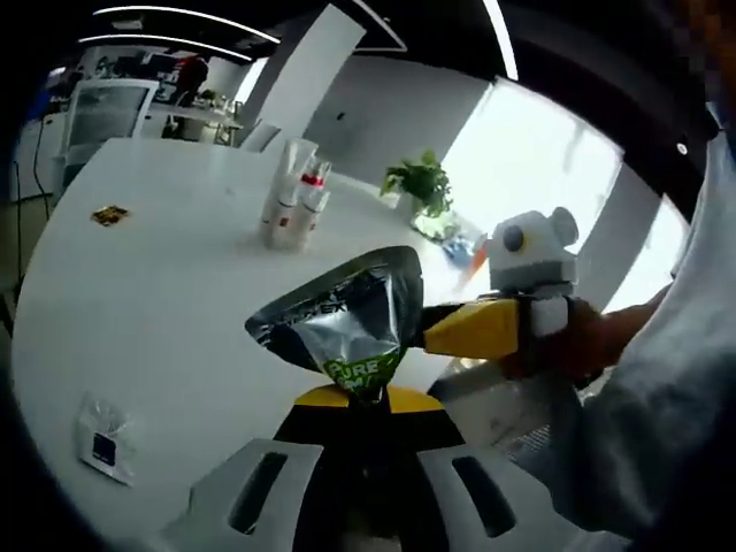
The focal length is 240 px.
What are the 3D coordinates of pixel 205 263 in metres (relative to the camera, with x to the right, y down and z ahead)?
(-0.227, -0.016, 0.274)

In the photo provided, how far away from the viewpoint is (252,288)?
0.958ft

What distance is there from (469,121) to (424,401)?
294.3 cm

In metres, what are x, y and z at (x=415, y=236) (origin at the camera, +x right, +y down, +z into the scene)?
(0.176, -0.164, 0.989)

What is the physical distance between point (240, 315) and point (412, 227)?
97.7 centimetres

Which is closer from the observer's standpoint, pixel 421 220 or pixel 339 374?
pixel 339 374

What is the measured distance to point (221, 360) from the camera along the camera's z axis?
189 mm

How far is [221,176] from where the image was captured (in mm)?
540

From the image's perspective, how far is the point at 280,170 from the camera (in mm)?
342

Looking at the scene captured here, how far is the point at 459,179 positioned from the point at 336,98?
7.169 ft

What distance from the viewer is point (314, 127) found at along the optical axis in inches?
117.90

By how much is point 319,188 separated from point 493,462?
42.5cm

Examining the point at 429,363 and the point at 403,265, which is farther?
the point at 429,363

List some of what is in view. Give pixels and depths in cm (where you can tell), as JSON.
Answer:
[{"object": "small flat sachet", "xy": [105, 444]}, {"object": "table", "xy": [173, 299], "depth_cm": 20.2}, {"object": "silver foil pouch", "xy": [344, 322], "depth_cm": 10.3}, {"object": "potted plant", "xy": [420, 184], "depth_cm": 114.5}]

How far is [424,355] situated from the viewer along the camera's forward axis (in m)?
0.356

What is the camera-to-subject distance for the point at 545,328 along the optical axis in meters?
0.118

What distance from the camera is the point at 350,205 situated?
0.905 m

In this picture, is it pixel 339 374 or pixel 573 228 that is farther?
pixel 573 228
